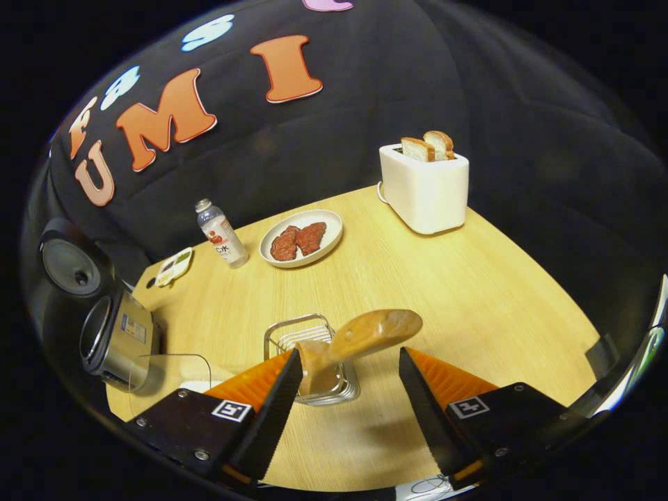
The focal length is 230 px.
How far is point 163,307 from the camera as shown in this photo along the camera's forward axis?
0.47 meters

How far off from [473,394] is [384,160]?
18.98 inches

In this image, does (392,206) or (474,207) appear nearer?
(392,206)

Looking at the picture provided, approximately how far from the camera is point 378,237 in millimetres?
446

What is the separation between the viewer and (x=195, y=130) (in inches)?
18.59

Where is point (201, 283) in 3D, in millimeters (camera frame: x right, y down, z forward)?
(-346, 95, 503)

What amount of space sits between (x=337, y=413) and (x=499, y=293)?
0.28 metres

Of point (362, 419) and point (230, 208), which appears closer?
point (362, 419)

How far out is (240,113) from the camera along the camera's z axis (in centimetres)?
47.6

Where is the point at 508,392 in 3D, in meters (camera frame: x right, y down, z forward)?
(0.076, 0.071, 0.055)

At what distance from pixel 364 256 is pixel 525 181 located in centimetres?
58.0

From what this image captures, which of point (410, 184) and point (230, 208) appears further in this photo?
point (230, 208)

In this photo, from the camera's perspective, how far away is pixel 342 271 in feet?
1.30

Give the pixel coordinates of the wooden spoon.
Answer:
(363, 337)

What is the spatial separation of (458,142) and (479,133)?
9.5 centimetres

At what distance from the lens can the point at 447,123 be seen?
56.0 cm

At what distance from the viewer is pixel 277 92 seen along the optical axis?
454 millimetres

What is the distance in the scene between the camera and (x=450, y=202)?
1.141 feet
